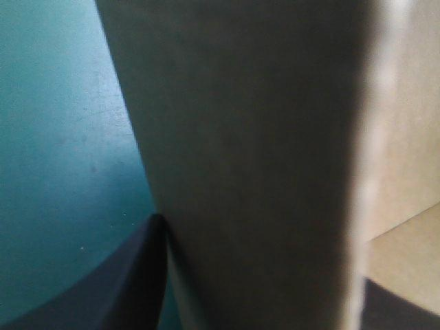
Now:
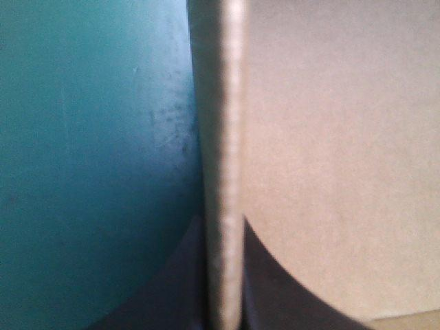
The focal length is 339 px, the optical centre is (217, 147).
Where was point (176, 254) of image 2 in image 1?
on the gripper
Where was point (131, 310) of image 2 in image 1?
on the gripper
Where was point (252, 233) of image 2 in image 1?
on the gripper
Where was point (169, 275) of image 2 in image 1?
on the gripper
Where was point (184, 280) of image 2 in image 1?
on the gripper
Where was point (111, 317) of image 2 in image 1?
on the gripper
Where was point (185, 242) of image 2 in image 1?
on the gripper
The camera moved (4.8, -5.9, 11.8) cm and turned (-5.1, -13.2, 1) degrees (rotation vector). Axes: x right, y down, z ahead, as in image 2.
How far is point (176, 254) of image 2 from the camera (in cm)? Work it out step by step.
Same point in image 1: it moves with the camera, so can't triangulate
Depth ≈ 8.8 cm
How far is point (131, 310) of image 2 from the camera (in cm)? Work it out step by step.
Same point in image 1: it moves with the camera, so can't triangulate
Depth ≈ 6.4 cm
